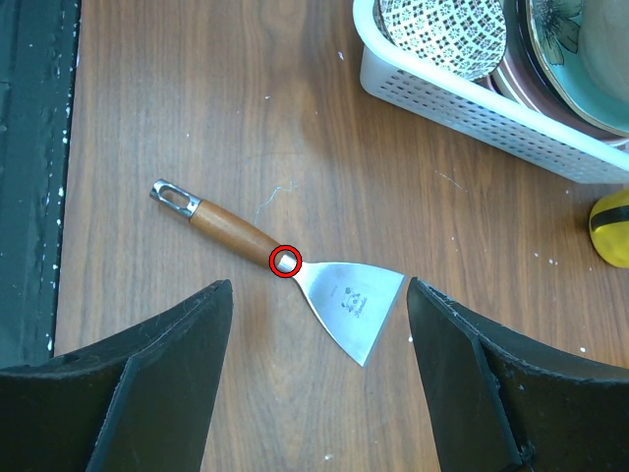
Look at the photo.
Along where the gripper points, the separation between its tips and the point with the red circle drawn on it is 106 mm.
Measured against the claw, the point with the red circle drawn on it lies left.
